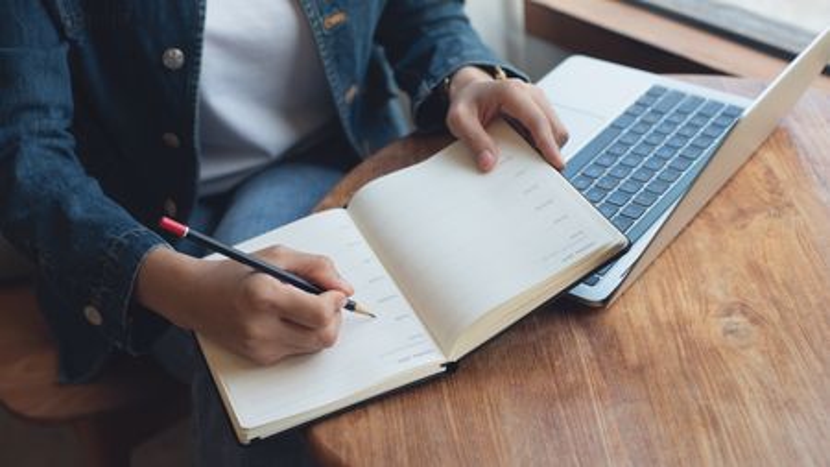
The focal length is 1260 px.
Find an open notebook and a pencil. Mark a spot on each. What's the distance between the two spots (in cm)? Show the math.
Open notebook: at (421, 277), depth ~ 92.9 cm
Pencil: at (251, 261), depth ~ 89.9 cm
Difference in the image plane ~ 12.2 cm
Depth difference = 92.9 - 89.9 = 3.0 cm
Distance = sqrt(difference in the image plane**2 + depth difference**2) = sqrt(12.2**2 + 3.0**2) = 12.6 cm
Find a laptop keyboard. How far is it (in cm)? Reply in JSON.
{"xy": [648, 157], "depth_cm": 103.6}
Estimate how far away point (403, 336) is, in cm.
90.2
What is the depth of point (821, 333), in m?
0.89
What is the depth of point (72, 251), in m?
0.98
